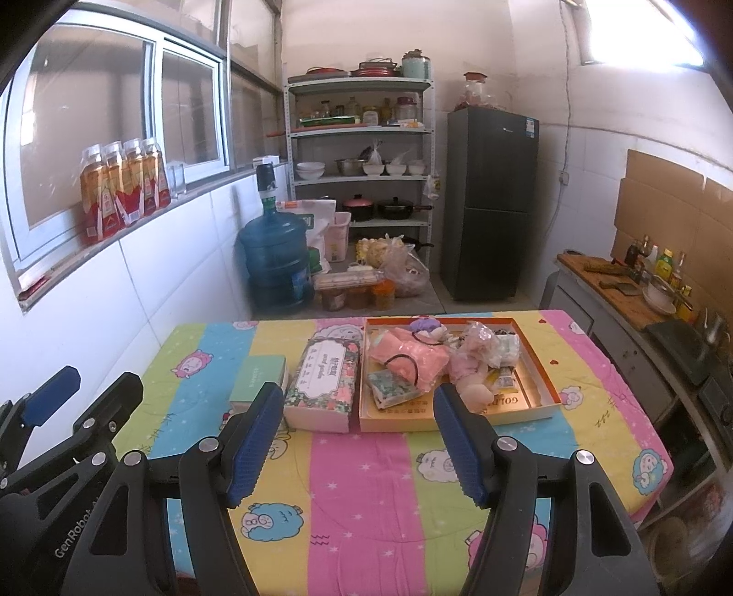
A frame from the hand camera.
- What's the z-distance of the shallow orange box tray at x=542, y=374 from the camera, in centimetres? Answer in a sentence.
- The estimated depth of the shallow orange box tray at x=542, y=374 from the camera is 38.6 centimetres.
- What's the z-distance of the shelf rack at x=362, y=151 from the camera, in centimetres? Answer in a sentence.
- The estimated depth of the shelf rack at x=362, y=151 from the camera is 195.9 centimetres.
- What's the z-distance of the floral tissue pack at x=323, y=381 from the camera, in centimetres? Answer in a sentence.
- The estimated depth of the floral tissue pack at x=323, y=381 from the camera is 36.4 centimetres.
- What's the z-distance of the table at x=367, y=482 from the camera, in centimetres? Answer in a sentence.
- The estimated depth of the table at x=367, y=482 from the camera is 29.6 centimetres.
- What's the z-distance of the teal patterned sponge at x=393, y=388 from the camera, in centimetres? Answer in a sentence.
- The estimated depth of the teal patterned sponge at x=393, y=388 from the camera is 38.5 centimetres.
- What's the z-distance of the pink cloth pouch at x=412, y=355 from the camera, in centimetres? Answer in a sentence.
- The estimated depth of the pink cloth pouch at x=412, y=355 from the camera is 37.6 centimetres.
